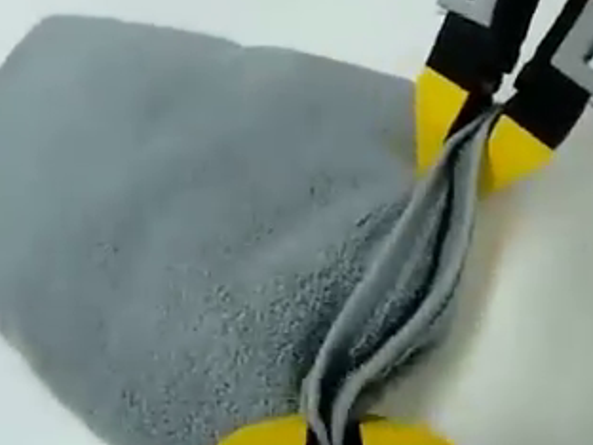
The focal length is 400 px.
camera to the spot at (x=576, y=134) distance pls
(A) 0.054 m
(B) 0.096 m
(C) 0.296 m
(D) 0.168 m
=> D
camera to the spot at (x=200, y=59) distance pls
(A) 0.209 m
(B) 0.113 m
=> A
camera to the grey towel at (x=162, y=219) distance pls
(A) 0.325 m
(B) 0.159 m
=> B
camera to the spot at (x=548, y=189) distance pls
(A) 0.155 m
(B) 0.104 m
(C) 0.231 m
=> A
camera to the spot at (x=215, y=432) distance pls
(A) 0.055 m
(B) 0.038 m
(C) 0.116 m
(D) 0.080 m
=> C
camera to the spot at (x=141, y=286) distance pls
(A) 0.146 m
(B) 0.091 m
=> A
